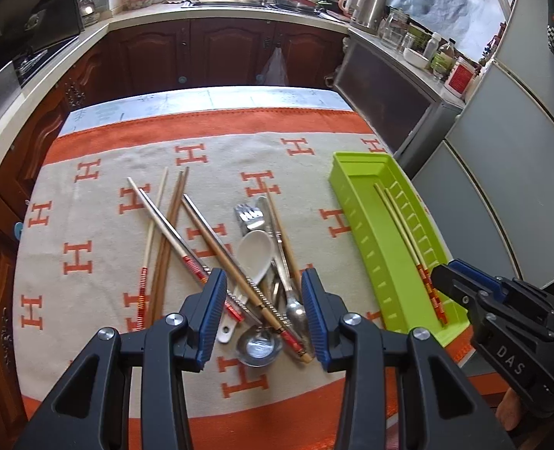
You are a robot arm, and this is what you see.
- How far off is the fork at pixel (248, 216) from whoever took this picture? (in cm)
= 28.2
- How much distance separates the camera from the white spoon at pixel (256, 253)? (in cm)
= 25.4
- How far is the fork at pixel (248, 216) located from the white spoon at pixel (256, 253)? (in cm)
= 5.1
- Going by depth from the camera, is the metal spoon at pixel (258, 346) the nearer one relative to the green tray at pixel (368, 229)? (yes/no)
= Yes
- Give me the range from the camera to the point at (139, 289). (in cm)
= 22.1
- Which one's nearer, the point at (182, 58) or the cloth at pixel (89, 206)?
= cloth at pixel (89, 206)
